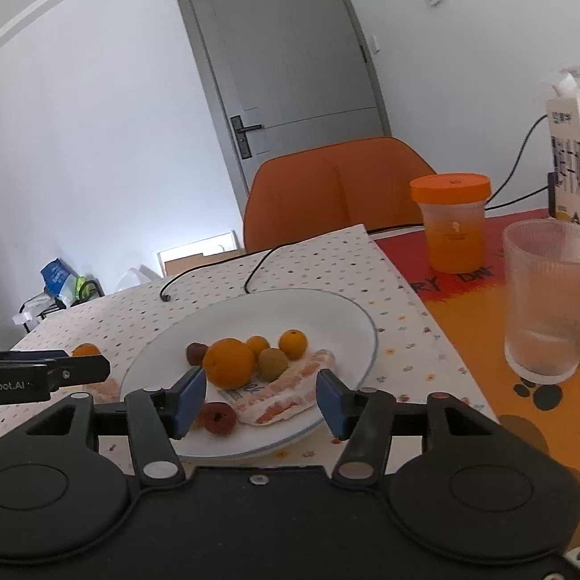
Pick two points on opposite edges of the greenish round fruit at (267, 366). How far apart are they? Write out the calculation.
Physical span ≈ 2.7 cm
Endpoints: (259, 376), (282, 351)
Span in pixels = √((282 - 259)² + (376 - 351)²) = 34 px
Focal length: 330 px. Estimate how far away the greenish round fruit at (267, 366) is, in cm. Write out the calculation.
Distance from the camera = focal length × physical span / span in pixels = 330 × 2.7 / 34 = 26.2 cm
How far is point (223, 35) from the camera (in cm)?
133.6
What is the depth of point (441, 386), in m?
0.20
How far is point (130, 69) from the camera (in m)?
1.43
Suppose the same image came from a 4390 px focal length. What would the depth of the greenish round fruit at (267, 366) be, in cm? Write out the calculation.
Distance from the camera = focal length × physical span / span in pixels = 4390 × 2.7 / 34 = 348.6 cm
